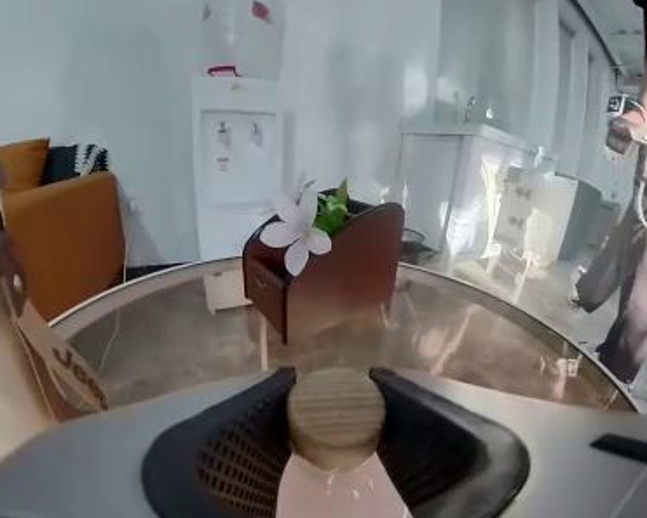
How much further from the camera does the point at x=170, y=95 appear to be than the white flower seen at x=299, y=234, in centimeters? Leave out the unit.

66.6

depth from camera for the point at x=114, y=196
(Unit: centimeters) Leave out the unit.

92.2

